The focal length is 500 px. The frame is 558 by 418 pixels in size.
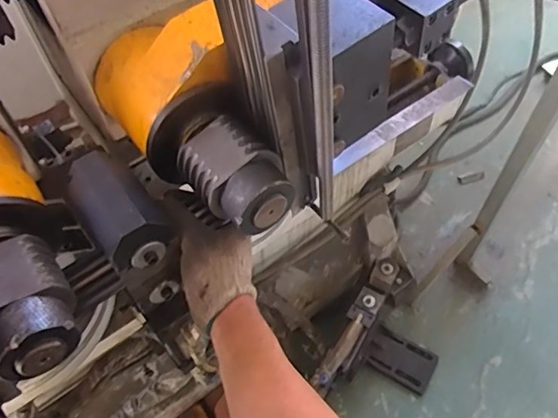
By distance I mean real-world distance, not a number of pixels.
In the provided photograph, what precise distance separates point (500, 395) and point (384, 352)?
1.147ft

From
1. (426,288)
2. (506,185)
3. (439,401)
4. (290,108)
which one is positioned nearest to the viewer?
(290,108)

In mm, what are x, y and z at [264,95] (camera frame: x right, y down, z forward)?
(-13, -102, 448)

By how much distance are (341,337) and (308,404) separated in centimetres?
93.5

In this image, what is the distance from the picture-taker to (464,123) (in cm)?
207.7

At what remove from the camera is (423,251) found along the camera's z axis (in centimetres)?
173.5

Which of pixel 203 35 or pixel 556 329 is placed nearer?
pixel 203 35

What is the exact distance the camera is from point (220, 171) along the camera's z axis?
0.481 meters

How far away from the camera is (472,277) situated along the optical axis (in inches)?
64.06

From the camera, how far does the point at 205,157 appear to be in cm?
49.2

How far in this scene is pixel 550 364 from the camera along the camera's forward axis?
152.1cm

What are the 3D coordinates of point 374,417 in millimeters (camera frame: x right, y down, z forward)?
(274, 599, 1459)

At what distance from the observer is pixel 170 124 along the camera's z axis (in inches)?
19.70

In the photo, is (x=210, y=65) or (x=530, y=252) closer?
(x=210, y=65)

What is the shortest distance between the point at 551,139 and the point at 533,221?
43.8 centimetres

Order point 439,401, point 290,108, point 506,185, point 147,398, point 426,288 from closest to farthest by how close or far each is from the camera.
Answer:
point 290,108 < point 147,398 < point 506,185 < point 439,401 < point 426,288

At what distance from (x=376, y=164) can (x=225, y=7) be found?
979 mm

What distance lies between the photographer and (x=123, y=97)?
21.19 inches

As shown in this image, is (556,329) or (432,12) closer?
(432,12)

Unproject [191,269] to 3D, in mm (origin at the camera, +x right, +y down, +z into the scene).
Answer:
(-85, 58, 491)

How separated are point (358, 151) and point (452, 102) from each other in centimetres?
33.0

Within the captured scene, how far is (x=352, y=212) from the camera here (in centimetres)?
139.2

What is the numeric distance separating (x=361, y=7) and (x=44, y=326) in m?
0.385
